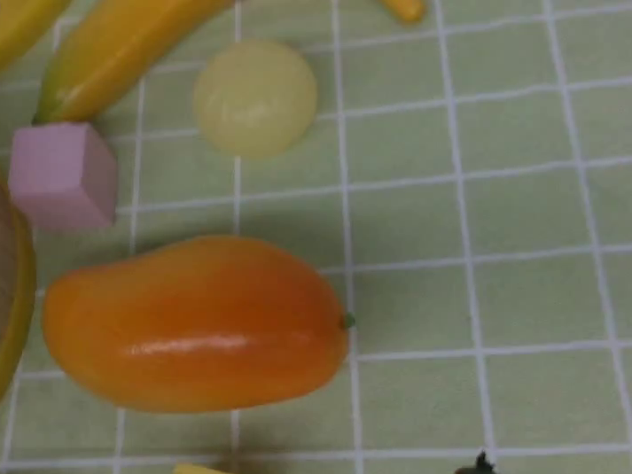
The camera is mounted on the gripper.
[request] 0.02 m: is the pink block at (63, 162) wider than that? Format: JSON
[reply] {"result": true}
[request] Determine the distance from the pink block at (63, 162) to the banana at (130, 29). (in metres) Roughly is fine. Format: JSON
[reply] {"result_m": 0.08}
